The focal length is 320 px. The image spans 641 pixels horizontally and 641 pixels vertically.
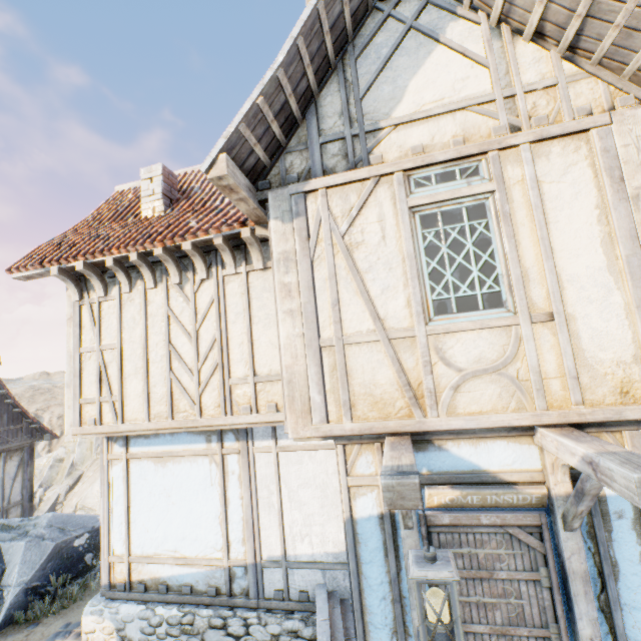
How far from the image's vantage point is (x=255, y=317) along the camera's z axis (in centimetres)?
516

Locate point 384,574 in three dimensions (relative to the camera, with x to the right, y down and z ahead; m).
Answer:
(0.69, 2.74, 3.46)

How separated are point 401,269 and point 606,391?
88.4 inches

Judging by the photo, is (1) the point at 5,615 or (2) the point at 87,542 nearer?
(1) the point at 5,615

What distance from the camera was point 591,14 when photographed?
3.19m

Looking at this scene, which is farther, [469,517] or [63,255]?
[63,255]

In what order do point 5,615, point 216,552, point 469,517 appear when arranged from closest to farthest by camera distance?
1. point 469,517
2. point 216,552
3. point 5,615

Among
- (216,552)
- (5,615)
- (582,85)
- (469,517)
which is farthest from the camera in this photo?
(5,615)

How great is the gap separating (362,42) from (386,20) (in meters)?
0.42

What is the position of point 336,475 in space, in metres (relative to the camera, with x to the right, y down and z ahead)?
(0.25, 2.50, 5.19)

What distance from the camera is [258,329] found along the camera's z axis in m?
5.13

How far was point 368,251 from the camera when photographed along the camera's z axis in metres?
3.68

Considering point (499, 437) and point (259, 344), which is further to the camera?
point (259, 344)

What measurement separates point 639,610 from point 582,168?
424cm

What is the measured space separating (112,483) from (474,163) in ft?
25.7

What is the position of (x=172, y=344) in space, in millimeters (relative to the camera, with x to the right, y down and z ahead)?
(-2514, 400, 5453)

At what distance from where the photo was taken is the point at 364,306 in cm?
362

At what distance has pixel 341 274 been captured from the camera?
372 cm

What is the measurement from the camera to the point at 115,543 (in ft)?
19.5

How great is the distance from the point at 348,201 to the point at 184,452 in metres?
5.10

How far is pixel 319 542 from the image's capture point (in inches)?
202

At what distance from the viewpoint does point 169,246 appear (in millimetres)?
5242

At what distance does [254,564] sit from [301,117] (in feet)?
22.4
